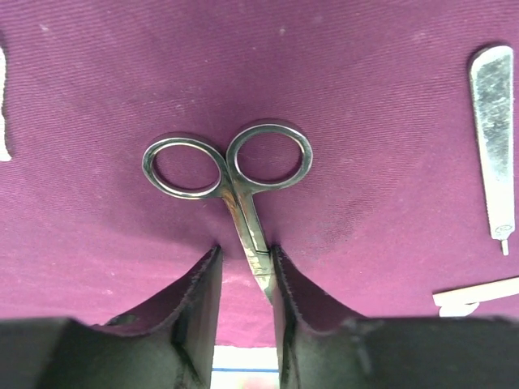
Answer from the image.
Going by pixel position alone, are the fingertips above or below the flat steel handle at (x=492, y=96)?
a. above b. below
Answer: b
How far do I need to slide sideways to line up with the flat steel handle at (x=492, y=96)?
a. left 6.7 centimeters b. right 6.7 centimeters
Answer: b
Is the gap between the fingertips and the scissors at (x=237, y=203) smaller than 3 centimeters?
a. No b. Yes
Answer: a
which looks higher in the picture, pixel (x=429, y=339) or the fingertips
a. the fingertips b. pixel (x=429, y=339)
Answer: a
